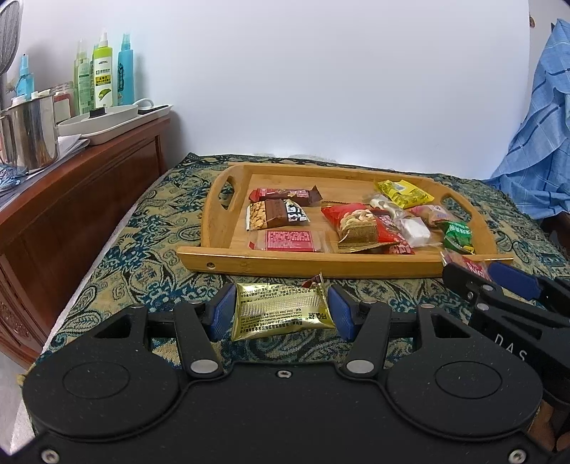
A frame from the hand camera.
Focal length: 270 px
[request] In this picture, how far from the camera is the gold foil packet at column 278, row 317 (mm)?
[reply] I'd say 141 mm.
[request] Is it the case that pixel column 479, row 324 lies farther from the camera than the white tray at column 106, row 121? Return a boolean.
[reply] False
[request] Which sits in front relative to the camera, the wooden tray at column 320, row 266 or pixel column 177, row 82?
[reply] Should be the wooden tray at column 320, row 266.
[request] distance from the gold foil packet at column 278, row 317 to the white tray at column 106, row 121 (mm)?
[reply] My estimate is 400 mm.
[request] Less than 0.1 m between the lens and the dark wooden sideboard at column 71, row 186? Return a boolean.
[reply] False
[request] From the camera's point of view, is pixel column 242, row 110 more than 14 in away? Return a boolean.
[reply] True
